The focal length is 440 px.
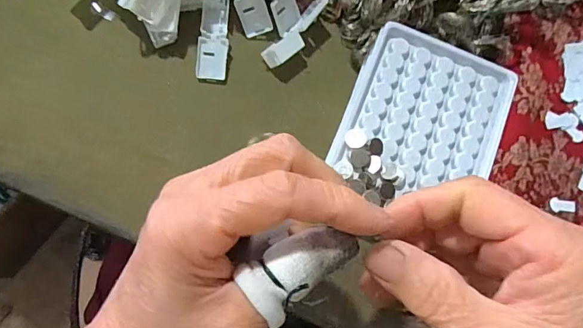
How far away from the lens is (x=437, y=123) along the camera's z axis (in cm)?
29.7

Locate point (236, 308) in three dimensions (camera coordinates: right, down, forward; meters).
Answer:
(-0.020, 0.053, 0.156)

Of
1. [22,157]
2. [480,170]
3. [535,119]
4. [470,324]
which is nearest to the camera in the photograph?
[470,324]

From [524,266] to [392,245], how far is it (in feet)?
0.145

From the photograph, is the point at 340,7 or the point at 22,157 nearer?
the point at 22,157

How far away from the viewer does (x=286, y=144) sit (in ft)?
0.586

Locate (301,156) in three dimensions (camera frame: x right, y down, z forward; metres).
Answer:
(0.003, -0.003, 0.179)

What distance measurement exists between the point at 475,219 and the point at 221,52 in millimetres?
193

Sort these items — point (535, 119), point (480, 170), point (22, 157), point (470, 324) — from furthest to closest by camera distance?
point (535, 119) > point (480, 170) > point (22, 157) > point (470, 324)

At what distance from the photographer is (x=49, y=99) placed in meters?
0.269

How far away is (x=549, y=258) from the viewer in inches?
6.23

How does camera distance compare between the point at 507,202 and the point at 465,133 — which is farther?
the point at 465,133

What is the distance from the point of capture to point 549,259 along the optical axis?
0.158 meters

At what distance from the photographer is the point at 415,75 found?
303 mm

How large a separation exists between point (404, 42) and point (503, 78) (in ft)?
0.227

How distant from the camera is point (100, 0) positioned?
29.6 centimetres

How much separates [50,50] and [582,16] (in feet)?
1.245

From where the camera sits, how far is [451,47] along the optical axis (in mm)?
312

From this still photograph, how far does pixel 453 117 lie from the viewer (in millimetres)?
300

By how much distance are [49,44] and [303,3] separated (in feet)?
0.572

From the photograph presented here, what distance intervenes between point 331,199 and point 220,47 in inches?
7.06

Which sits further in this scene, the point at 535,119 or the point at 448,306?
the point at 535,119

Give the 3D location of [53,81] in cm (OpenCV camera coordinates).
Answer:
(-15.6, -5.4, 27.2)
